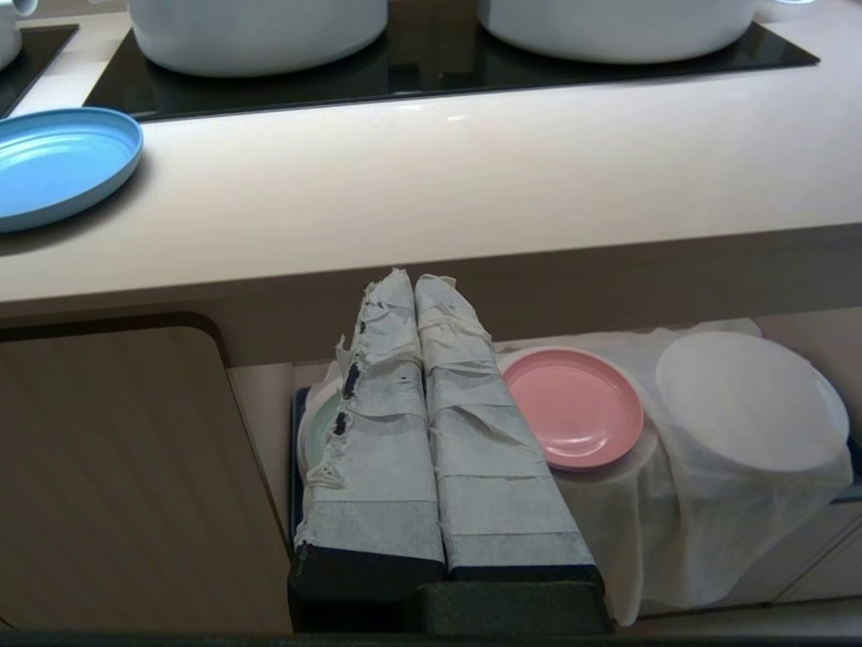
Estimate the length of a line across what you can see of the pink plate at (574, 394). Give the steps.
Real size ≈ 18.8 cm
Edges: (549, 347), (610, 462)
Size in the image = √((610 - 549)² + (462 - 347)²) = 130 px
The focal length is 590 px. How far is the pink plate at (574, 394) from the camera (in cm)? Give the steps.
Distance from the camera = focal length · real size / size in the image = 590 · 18.8 / 130 = 85.3 cm
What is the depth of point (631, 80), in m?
0.61
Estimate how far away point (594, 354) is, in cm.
85.0
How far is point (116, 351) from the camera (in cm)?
44.0
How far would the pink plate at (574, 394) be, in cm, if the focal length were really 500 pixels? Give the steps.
Distance from the camera = focal length · real size / size in the image = 500 · 18.8 / 130 = 72.3 cm
